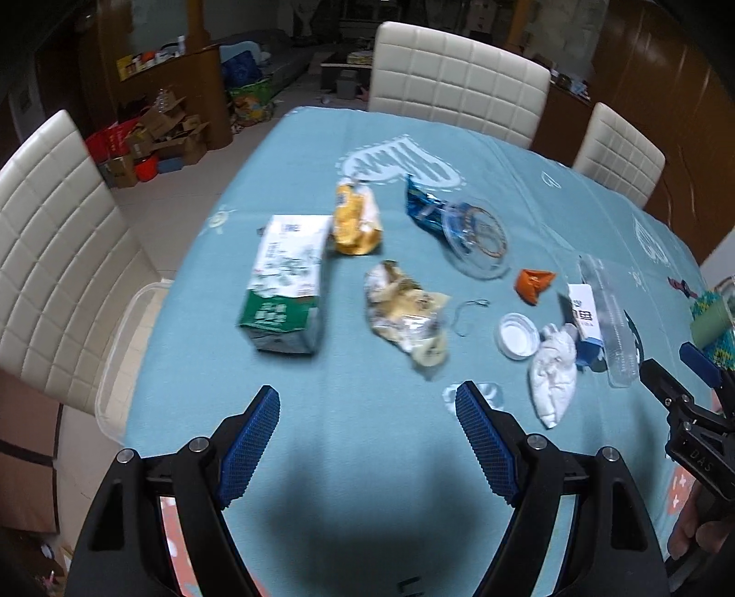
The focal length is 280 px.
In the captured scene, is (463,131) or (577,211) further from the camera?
(463,131)

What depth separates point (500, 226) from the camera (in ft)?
0.87

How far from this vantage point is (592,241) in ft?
1.06

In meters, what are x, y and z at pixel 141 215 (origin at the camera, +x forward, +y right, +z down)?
(1.322, -1.482, -0.636)

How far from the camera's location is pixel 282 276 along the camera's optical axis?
0.620 ft

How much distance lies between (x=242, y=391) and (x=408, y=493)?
0.13 m

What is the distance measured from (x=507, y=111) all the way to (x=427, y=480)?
2.306 ft

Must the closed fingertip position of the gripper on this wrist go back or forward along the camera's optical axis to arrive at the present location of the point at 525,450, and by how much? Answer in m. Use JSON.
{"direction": "back", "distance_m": 0.063}

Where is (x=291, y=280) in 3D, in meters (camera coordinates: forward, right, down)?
(0.188, -0.052, -0.022)

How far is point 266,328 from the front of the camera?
0.541 ft

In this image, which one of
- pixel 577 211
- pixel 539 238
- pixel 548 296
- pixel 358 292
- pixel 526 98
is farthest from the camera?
pixel 526 98

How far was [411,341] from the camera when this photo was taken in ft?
0.64

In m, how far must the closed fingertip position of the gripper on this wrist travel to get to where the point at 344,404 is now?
0.06

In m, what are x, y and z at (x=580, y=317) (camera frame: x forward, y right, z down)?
(0.206, 0.196, 0.005)

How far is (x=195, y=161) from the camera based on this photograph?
159.7 cm

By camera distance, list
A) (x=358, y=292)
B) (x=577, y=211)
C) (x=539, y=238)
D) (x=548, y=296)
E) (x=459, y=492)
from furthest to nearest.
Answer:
1. (x=577, y=211)
2. (x=539, y=238)
3. (x=548, y=296)
4. (x=358, y=292)
5. (x=459, y=492)

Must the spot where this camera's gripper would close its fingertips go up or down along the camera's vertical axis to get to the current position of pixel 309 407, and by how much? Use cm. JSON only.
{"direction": "down", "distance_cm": 3.0}

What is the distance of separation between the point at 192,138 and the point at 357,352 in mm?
2169

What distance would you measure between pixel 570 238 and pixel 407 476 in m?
0.37

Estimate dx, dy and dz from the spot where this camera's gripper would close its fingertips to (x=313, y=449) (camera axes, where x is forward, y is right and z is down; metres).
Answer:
(0.037, -0.036, 0.056)

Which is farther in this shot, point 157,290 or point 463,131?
point 463,131

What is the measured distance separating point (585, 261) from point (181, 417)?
460mm

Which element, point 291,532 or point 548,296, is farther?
point 548,296

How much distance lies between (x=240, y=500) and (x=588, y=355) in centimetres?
30.0

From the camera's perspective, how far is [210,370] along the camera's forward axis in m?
0.18

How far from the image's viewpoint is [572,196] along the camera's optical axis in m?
0.39

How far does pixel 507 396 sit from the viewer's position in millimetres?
197
